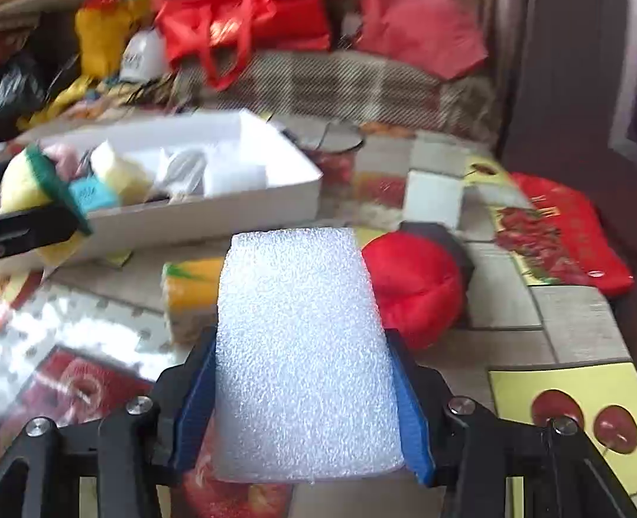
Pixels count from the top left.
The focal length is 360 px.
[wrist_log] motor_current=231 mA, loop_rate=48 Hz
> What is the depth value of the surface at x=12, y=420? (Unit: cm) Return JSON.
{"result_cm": 12.9}
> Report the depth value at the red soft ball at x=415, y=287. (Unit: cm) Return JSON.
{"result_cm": 18.5}
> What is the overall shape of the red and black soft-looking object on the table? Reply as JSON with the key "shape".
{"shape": "round"}
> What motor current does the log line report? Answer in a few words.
231 mA
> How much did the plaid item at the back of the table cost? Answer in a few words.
Can't tell from a photo.
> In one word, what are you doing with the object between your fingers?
Gripping
